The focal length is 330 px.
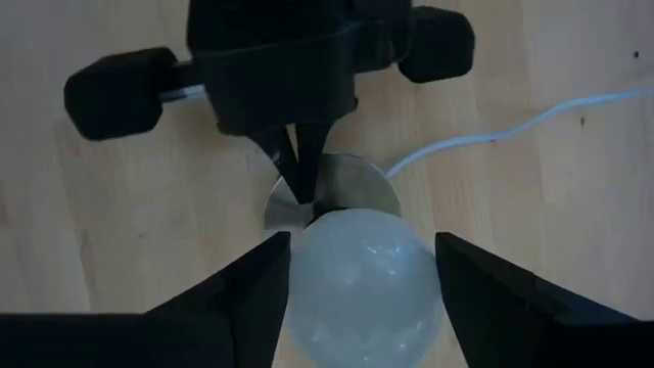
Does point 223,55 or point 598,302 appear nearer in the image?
point 223,55

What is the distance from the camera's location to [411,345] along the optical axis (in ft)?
0.342

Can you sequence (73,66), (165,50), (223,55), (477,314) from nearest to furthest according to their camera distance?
(477,314) < (223,55) < (165,50) < (73,66)

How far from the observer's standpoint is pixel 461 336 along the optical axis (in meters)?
0.086

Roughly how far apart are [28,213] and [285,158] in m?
0.206

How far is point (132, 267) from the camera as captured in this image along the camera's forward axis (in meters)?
0.247

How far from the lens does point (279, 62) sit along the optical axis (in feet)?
0.331

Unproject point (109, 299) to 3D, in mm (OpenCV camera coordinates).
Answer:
(-167, 86, 248)

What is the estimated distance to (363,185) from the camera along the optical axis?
9.65 inches

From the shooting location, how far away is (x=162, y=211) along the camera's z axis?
246 mm

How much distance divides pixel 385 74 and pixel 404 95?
0.021 metres

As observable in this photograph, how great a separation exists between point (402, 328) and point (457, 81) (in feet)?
0.673

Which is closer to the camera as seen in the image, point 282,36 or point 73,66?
point 282,36

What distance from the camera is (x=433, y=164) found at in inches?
9.96

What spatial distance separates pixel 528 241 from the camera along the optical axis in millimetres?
259

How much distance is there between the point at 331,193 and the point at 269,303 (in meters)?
0.168

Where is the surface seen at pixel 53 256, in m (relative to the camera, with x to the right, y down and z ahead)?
(-0.207, 0.053, 0.244)

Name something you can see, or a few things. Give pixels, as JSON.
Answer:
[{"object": "thin white cord", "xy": [480, 137]}]
